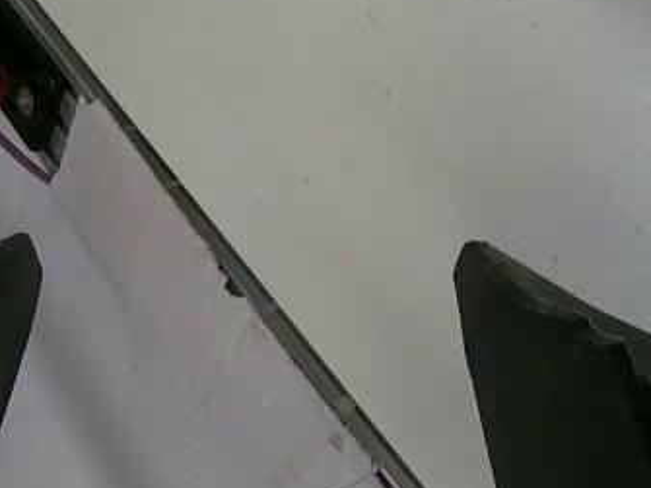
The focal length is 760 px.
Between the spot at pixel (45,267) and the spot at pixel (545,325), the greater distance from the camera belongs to the spot at pixel (45,267).
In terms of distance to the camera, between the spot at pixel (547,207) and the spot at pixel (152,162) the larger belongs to the spot at pixel (152,162).
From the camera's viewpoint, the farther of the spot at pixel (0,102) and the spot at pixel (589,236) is the spot at pixel (0,102).
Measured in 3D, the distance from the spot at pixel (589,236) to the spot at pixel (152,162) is 26.8 cm.
